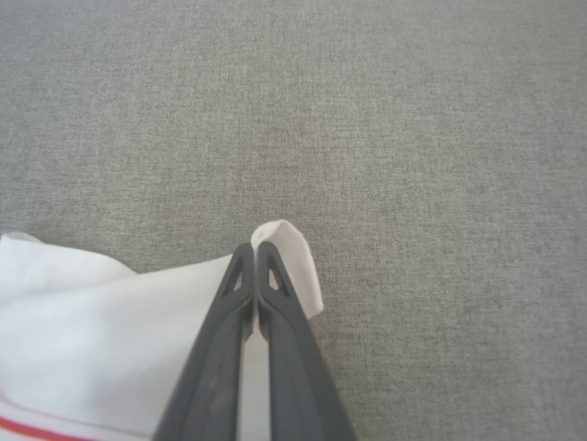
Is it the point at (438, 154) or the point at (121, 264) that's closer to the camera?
the point at (121, 264)
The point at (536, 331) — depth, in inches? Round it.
~4 inches
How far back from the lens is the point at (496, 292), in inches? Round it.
~5 inches
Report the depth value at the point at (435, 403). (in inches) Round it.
~4 inches
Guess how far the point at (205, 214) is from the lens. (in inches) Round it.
~5 inches
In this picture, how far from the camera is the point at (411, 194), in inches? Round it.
~5 inches
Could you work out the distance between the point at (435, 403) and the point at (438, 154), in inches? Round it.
~4 inches
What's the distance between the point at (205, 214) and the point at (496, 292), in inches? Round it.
~4 inches
